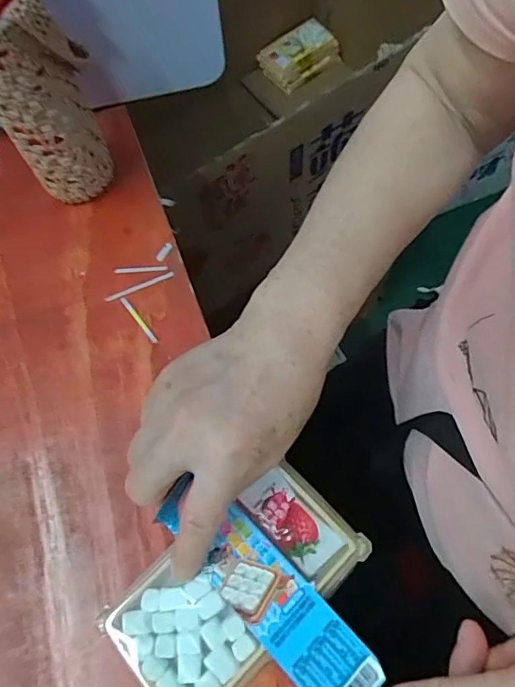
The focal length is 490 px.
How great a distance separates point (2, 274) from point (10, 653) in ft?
0.809

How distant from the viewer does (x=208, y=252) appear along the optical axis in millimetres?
638

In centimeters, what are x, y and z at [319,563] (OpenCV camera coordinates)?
(3.4, 12.2, 27.2)

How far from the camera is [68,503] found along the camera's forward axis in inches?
11.77

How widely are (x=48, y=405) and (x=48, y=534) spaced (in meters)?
0.079

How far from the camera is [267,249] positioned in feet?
2.372

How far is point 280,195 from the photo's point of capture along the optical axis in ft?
2.126

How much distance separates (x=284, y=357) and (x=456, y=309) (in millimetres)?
132

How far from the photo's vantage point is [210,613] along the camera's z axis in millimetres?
264

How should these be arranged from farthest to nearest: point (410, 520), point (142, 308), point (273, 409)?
point (410, 520) → point (142, 308) → point (273, 409)

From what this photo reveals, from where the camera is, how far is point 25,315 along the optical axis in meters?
0.347

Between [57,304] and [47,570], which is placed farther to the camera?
[57,304]

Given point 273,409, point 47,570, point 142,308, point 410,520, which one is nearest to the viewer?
point 273,409

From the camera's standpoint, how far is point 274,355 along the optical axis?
264mm

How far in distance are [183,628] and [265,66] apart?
96.6cm

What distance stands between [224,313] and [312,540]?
506 mm

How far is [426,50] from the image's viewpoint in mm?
310

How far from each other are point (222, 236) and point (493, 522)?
1.494 feet

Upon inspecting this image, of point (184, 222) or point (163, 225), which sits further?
point (184, 222)

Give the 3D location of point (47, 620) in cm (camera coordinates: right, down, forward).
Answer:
(-11.8, 15.5, 27.5)

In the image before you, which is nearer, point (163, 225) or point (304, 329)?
point (304, 329)

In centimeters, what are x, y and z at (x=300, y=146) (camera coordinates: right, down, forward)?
(5.2, -23.6, 58.9)

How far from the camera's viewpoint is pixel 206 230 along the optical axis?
0.599 metres
